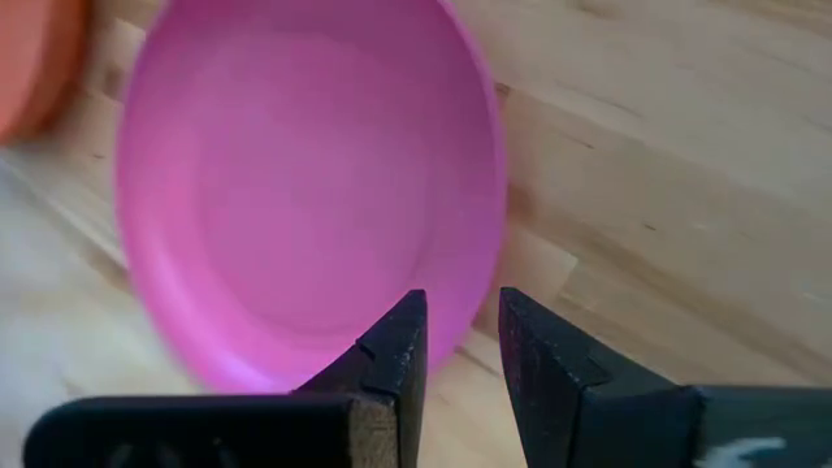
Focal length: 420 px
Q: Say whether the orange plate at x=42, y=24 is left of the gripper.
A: yes
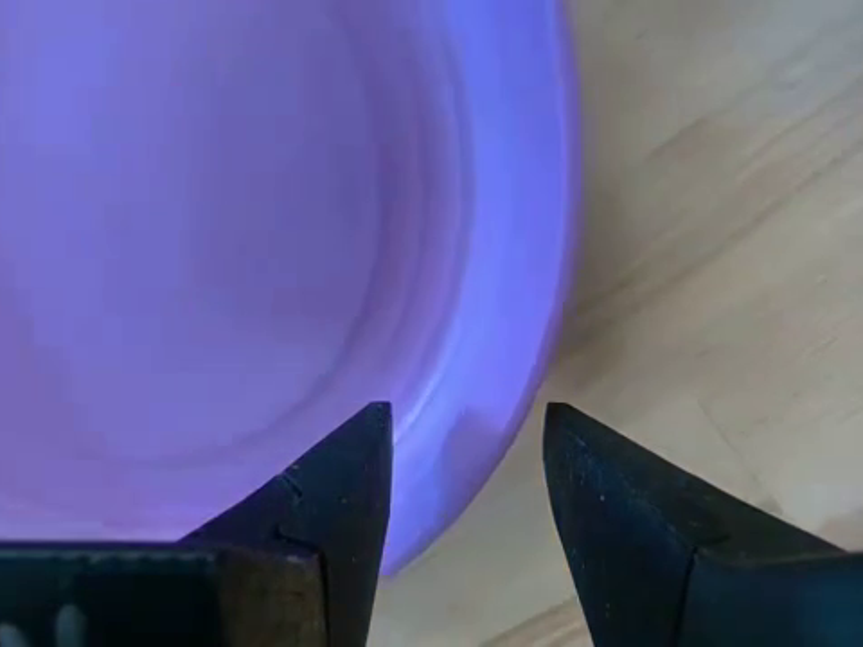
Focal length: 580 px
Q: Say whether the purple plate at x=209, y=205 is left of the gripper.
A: yes
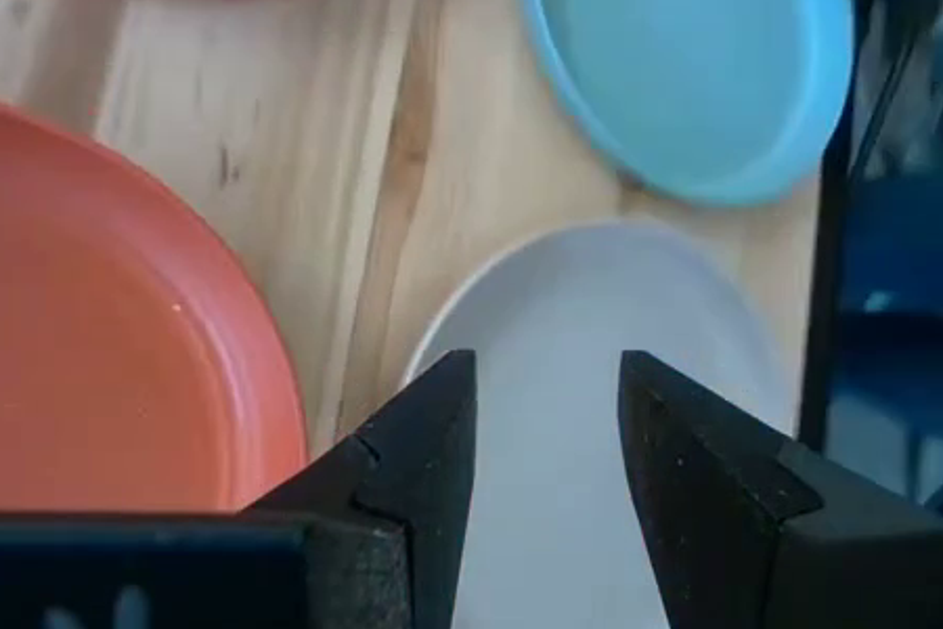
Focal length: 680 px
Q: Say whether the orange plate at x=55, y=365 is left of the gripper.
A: yes
